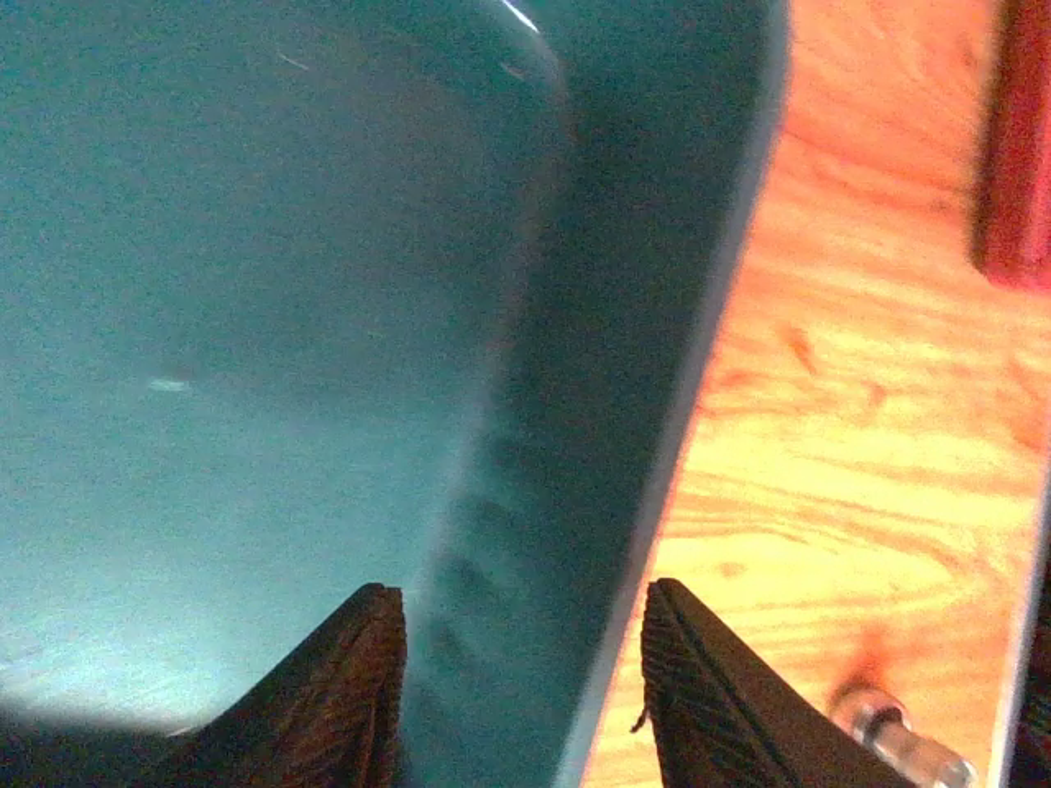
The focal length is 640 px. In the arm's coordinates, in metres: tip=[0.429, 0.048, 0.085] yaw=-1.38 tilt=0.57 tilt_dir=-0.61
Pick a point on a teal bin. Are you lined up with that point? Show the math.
Teal bin: pixel (367, 279)
Where the gripper would land: (418, 508)
Error right in the picture ≈ -0.011 m
Error up in the picture ≈ 0.055 m
Picture right, in the arm's axes = (cos(yaw), sin(yaw)) = (cos(-1.38), sin(-1.38)) = (0.190, -0.982)
Picture up, in the arm's axes = (-sin(yaw), cos(yaw)) = (0.982, 0.190)
Move = error right × picture right + error up × picture up = -0.011 × (0.190, -0.982) + 0.055 × (0.982, 0.190) = (0.052, 0.021) m
New position = tip + move = (0.429, 0.048) + (0.052, 0.021) = (0.481, 0.069) m
Distance to move = √(0.052² + 0.021²) = 0.056 m
Lined up (within 0.02 m)? 0.056 ≥ 0.02, so no
